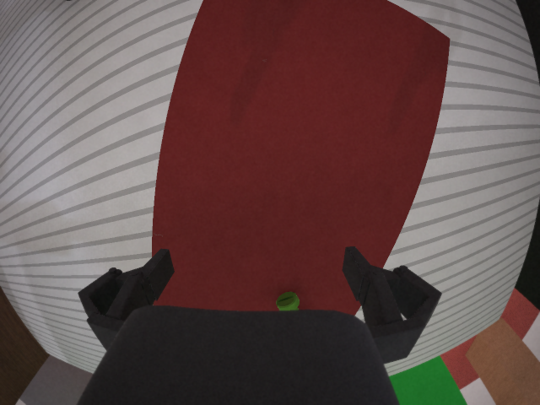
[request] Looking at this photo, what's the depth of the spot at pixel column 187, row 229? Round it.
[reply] 17cm.
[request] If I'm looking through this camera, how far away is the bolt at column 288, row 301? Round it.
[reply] 17cm.
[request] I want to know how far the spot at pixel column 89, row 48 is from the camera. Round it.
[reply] 12cm.
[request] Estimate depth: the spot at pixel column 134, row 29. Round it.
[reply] 12cm.
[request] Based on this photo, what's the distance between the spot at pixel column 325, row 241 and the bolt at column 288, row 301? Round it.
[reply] 6cm.
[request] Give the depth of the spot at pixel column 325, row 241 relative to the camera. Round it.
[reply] 17cm.
